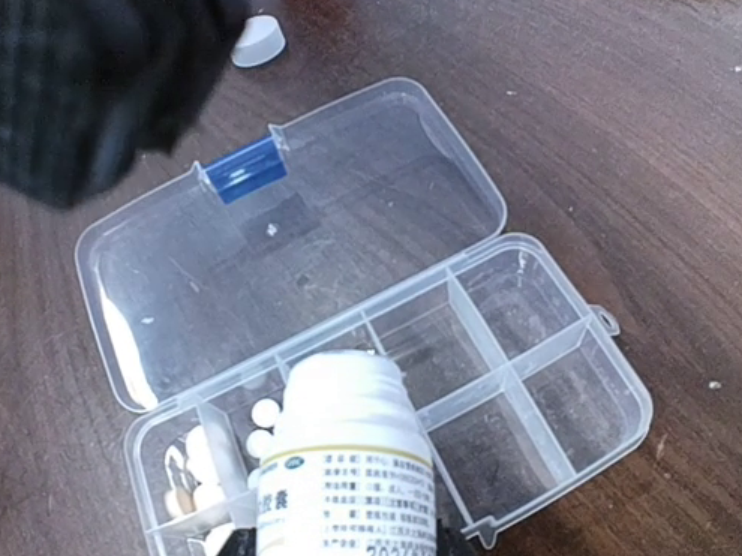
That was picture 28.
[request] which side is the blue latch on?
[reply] left
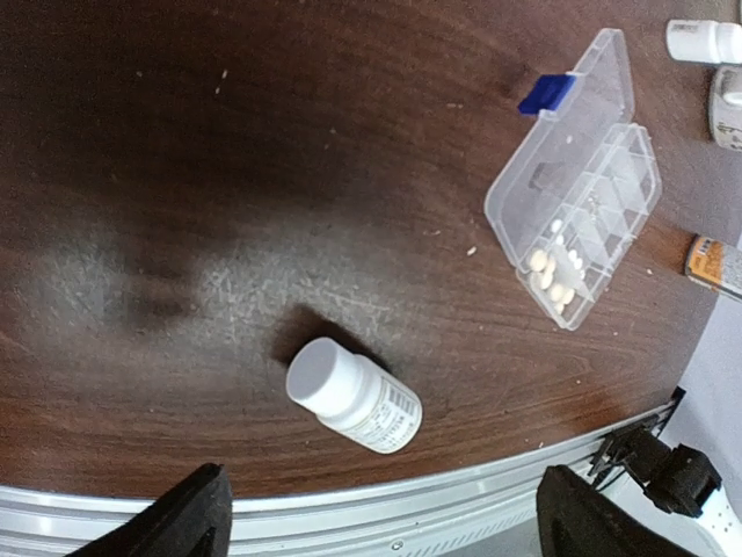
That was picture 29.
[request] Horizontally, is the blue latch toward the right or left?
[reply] right
